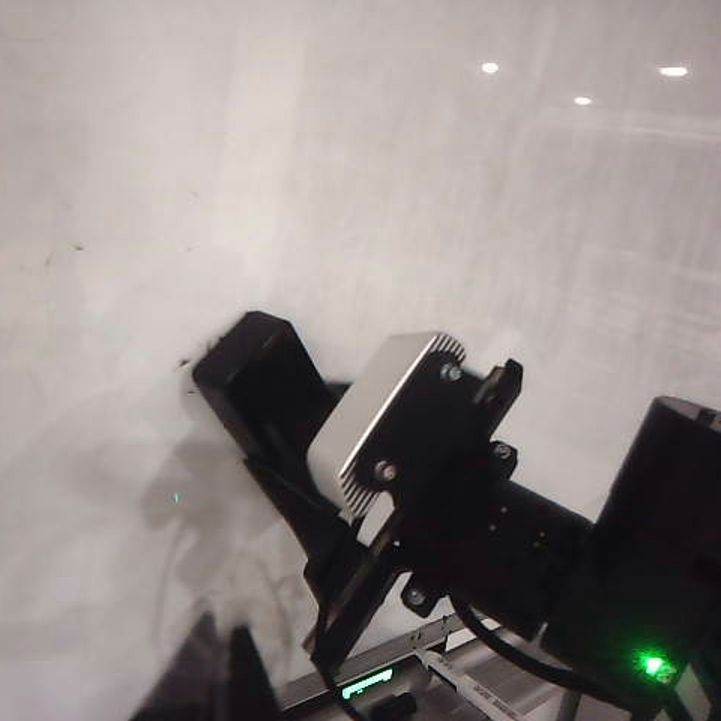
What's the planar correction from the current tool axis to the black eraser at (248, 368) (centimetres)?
Shift 0.9 cm to the left and 7.0 cm down.
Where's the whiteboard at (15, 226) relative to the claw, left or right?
Left, as far as I can tell.
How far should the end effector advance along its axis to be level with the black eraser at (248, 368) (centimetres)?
The black eraser at (248, 368) is 19.9 cm ahead.
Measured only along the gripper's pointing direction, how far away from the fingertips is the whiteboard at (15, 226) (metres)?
Looks like 0.179 m.
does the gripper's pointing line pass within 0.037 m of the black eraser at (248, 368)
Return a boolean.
false
